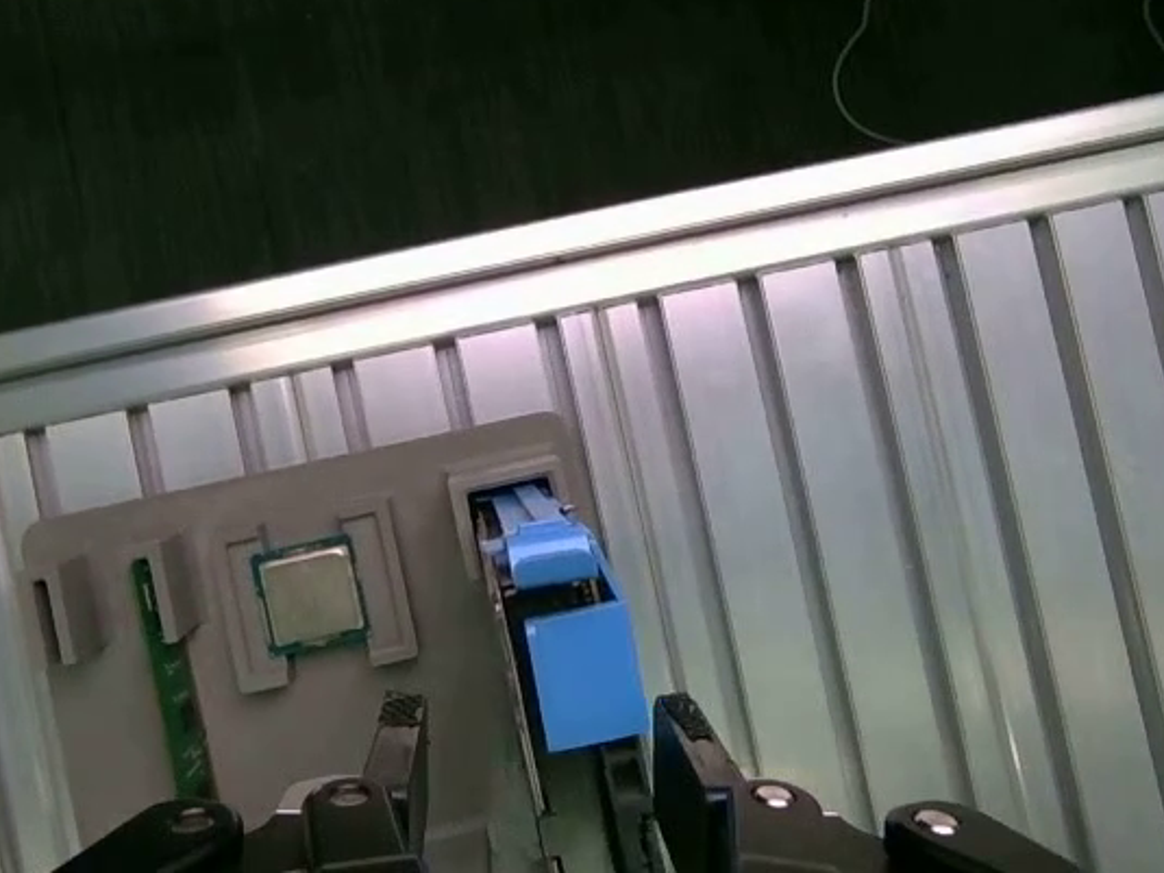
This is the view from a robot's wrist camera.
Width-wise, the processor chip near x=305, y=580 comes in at 3.4 cm.
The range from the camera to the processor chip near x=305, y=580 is 30.0 cm.
